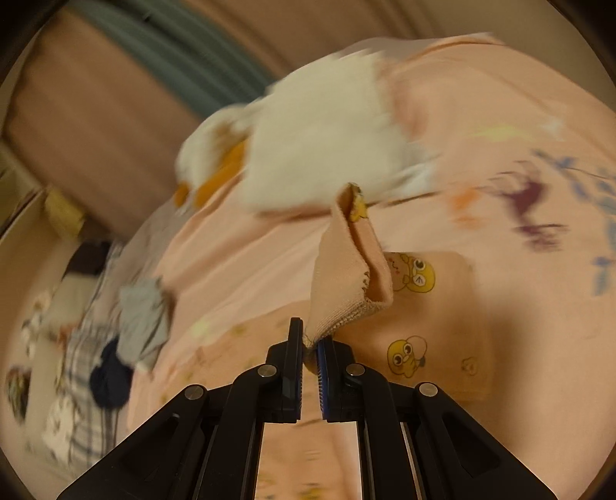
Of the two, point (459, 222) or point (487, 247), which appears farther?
point (459, 222)

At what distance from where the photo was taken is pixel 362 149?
0.834 feet

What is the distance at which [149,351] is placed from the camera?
495 mm

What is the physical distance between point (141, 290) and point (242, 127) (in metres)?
0.53

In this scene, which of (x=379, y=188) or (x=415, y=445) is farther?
(x=379, y=188)

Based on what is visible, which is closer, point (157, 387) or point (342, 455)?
point (342, 455)

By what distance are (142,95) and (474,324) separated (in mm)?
1437

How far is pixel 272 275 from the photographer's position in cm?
36.1

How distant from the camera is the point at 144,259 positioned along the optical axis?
93.5cm

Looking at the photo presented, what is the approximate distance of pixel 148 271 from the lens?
0.81 metres

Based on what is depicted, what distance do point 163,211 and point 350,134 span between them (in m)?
1.19

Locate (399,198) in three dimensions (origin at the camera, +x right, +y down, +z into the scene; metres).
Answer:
(0.113, -0.079, 0.267)

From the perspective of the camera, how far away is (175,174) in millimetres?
1107

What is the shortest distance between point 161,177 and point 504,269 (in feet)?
4.79

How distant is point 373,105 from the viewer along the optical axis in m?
0.23

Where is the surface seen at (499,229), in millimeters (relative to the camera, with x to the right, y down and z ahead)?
(190, -34, 176)

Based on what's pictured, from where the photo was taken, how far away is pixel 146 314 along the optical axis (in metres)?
0.53

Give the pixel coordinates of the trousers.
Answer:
(423, 327)
